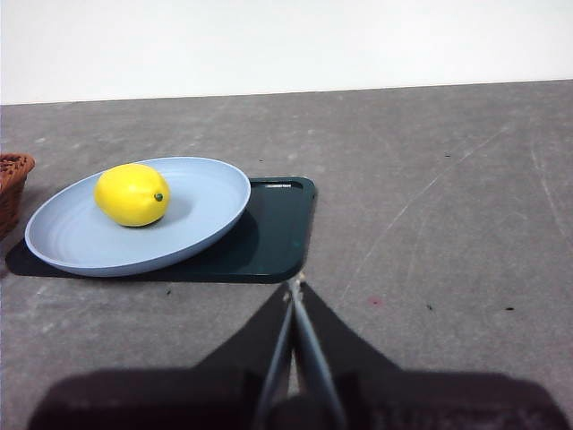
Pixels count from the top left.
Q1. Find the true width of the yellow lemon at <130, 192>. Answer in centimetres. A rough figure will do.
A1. 7

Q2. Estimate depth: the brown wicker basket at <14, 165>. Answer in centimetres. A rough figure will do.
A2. 39

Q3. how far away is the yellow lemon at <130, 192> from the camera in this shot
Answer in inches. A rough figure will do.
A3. 14

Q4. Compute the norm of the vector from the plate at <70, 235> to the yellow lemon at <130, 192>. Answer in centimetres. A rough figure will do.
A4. 8

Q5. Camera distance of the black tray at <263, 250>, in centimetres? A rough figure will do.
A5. 34

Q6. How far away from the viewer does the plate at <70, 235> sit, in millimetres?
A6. 369

